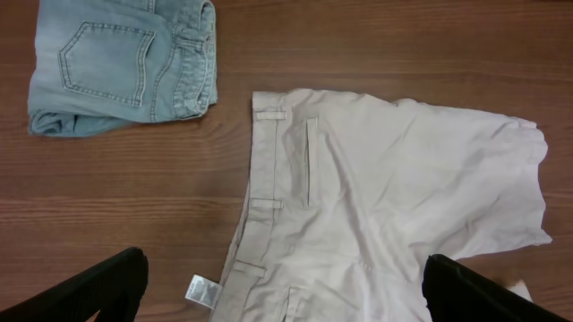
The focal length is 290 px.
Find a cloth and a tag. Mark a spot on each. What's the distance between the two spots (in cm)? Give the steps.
Cloth: pixel (392, 182), depth ≈ 49.7 cm
Tag: pixel (203, 291), depth ≈ 44.7 cm
Difference in the image plane ≈ 35.0 cm
Depth difference = 49.7 - 44.7 = 5.0 cm
Straight-line distance = √(difference in the image plane² + depth difference²) = √(35.0² + 5.0²) = 35.4 cm
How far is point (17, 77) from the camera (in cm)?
46.8
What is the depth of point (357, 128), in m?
0.495
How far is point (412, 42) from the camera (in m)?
0.540
